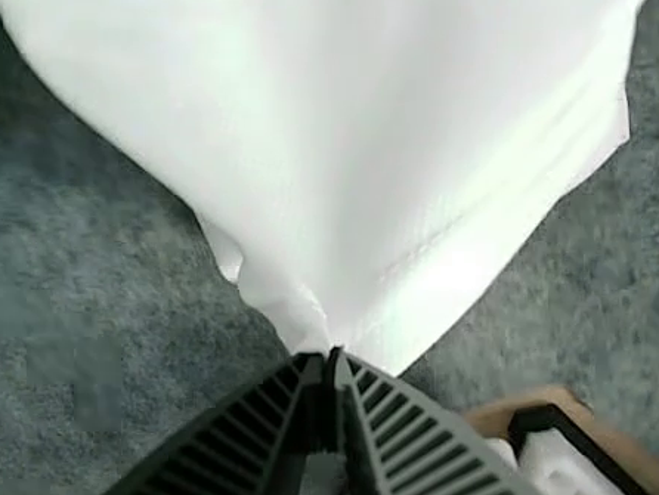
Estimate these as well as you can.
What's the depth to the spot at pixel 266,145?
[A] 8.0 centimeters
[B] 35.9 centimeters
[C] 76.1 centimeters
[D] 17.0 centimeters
[D] 17.0 centimeters

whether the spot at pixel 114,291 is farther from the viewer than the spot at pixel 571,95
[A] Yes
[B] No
[A] Yes

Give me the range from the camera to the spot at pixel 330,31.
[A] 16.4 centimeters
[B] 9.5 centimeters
[A] 16.4 centimeters

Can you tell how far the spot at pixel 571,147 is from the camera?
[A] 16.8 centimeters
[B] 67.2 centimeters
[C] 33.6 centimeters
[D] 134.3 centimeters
[A] 16.8 centimeters

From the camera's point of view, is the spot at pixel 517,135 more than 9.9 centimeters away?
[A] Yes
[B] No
[A] Yes

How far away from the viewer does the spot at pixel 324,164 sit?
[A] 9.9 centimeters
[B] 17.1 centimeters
[B] 17.1 centimeters

